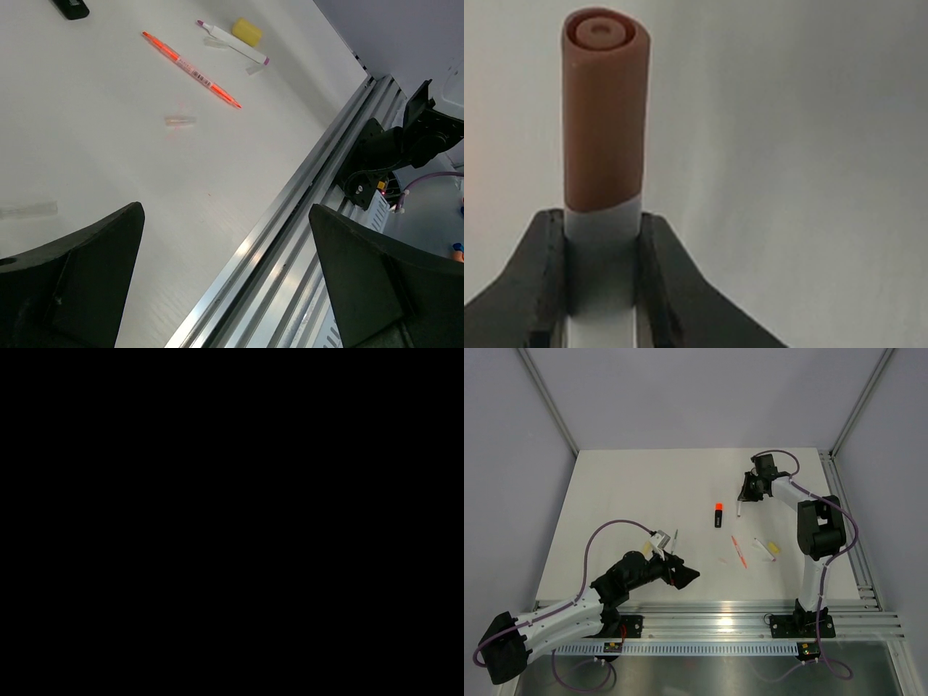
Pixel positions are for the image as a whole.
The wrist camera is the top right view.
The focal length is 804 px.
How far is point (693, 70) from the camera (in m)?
0.179
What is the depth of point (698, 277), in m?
0.106
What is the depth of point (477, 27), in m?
0.196
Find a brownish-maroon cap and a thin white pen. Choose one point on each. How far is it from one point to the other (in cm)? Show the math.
Brownish-maroon cap: pixel (606, 126), depth ≈ 12.1 cm
Thin white pen: pixel (599, 330), depth ≈ 14.4 cm
Difference in the image plane ≈ 3.7 cm
Depth difference = 14.4 - 12.1 = 2.3 cm
Distance = sqrt(difference in the image plane^2 + depth difference^2) = sqrt(3.7^2 + 2.3^2) = 4.4 cm
